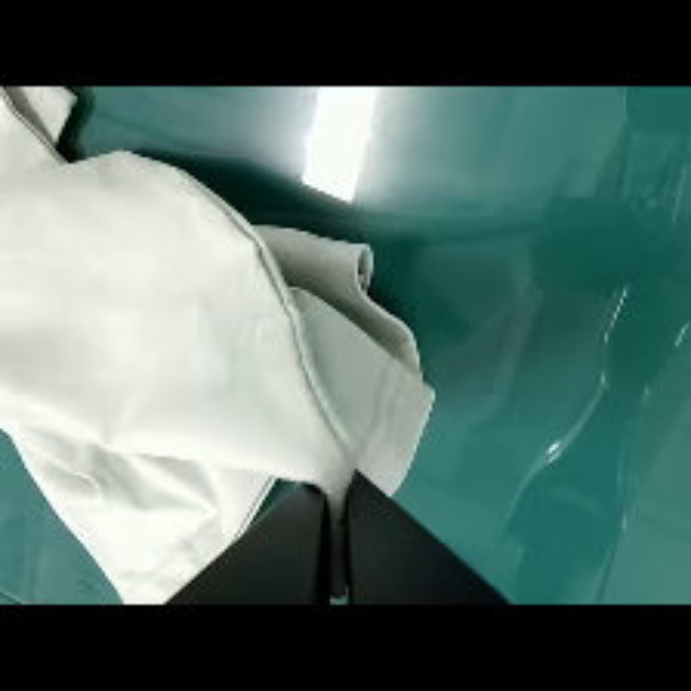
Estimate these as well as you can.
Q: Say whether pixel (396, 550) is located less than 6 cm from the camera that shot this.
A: No
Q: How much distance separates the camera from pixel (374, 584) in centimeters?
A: 11 cm
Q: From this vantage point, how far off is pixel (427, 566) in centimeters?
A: 12 cm
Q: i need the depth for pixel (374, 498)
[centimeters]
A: 15 cm
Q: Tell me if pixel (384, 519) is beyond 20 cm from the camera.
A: No
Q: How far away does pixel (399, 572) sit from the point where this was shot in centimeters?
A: 11 cm
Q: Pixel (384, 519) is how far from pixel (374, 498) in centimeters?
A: 1 cm
